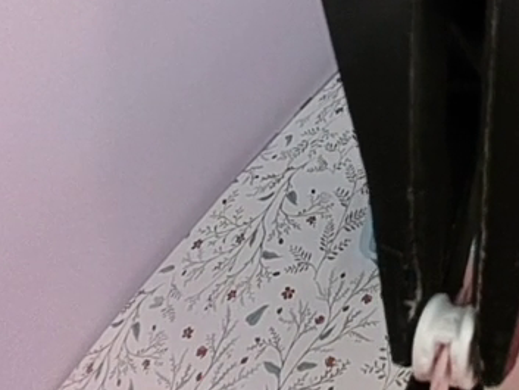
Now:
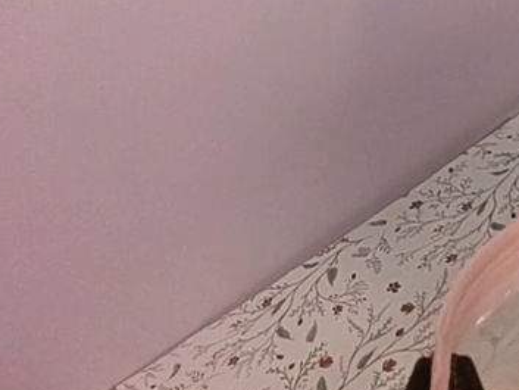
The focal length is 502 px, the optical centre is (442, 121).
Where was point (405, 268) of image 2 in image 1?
[194, 312]
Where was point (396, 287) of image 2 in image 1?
[189, 333]
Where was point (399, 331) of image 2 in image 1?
[198, 376]
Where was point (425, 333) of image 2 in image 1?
[219, 374]
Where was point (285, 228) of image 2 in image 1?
[86, 294]
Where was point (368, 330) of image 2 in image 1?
[173, 380]
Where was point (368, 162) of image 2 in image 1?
[144, 213]
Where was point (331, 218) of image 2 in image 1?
[125, 274]
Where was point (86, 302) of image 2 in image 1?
out of view
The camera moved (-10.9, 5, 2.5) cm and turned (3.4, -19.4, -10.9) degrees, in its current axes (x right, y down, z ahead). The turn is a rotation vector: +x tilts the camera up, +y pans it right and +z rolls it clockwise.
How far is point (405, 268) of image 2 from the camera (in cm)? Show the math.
In image 1: (194, 312)
Lens distortion: too large to triangulate
Estimated depth ≈ 57.2 cm
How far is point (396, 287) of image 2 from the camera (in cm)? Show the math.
In image 1: (189, 333)
Lens distortion: too large to triangulate
Estimated depth ≈ 54.8 cm
